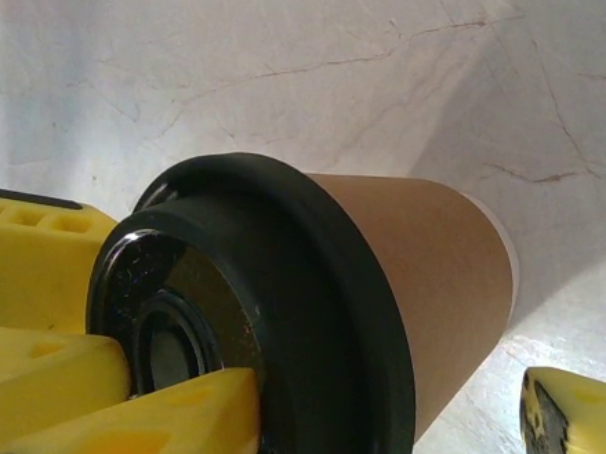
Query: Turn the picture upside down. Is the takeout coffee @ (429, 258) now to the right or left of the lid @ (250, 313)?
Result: left
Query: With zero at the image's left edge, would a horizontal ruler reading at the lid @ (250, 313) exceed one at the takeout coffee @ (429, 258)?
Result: no
